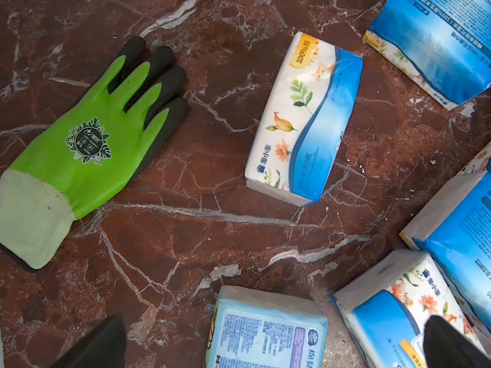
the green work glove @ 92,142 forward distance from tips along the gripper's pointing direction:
22.1 centimetres
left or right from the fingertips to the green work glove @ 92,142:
left
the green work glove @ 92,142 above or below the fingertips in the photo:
above
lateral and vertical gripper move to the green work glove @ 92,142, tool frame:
left 18.9 centimetres; down 3.4 centimetres
